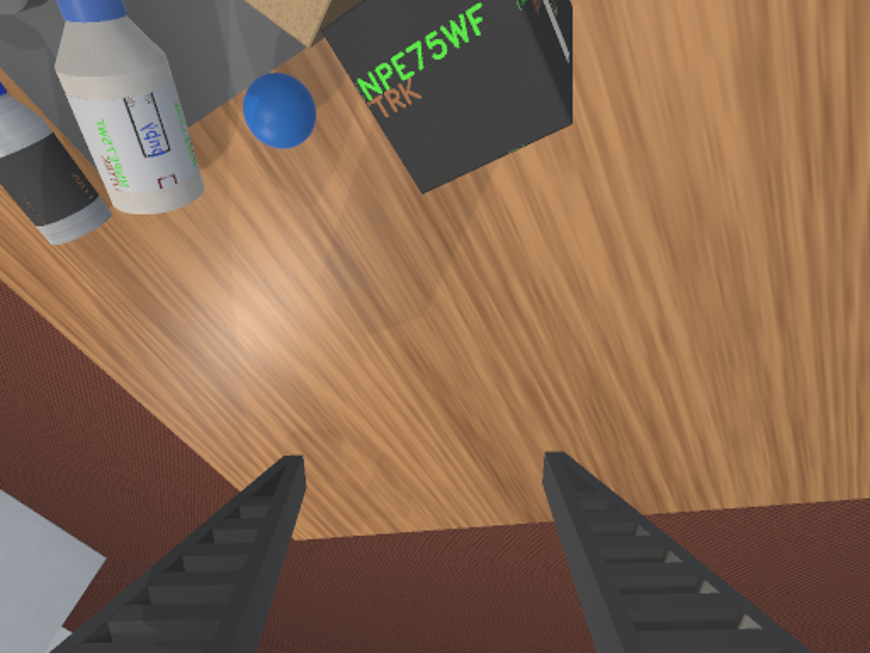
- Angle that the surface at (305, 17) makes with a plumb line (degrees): 90
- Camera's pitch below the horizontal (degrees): 47
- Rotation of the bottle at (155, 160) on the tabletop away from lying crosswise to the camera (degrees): 89
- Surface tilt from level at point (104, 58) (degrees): 45
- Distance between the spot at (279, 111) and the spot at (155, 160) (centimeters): 8.4
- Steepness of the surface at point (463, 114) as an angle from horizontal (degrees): 0
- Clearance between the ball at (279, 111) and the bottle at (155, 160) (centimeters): 4.3
